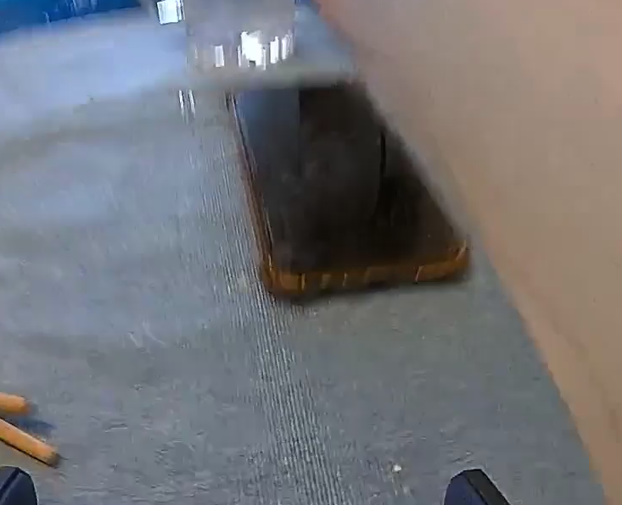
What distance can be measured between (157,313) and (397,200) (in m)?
0.12

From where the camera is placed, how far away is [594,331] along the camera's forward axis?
28.2 centimetres

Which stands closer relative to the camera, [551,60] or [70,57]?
[551,60]

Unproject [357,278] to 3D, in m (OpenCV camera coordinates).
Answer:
(0.018, 0.010, 0.199)

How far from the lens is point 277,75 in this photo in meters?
0.34

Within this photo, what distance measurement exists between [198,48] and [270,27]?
55 mm

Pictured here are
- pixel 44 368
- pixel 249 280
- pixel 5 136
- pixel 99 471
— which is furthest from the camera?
pixel 5 136

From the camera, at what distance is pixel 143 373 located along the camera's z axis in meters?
0.16

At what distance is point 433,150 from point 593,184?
0.25m

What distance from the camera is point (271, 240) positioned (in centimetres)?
20.7

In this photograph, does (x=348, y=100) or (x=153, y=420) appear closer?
(x=153, y=420)

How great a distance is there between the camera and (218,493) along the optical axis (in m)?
0.14

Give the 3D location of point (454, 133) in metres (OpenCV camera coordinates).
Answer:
(0.133, -0.111, 0.461)

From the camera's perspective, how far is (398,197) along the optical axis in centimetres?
23.2

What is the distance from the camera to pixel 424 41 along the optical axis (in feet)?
1.62

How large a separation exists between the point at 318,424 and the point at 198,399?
0.128 ft

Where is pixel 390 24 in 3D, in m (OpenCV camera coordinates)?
(0.101, -0.275, 0.582)

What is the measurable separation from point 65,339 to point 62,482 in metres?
0.06

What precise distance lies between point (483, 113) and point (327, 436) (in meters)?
0.34

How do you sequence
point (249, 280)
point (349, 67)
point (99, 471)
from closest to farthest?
point (99, 471) → point (249, 280) → point (349, 67)

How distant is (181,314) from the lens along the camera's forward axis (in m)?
0.18

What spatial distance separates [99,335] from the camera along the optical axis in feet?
0.57

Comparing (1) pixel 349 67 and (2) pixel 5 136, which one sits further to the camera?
(1) pixel 349 67
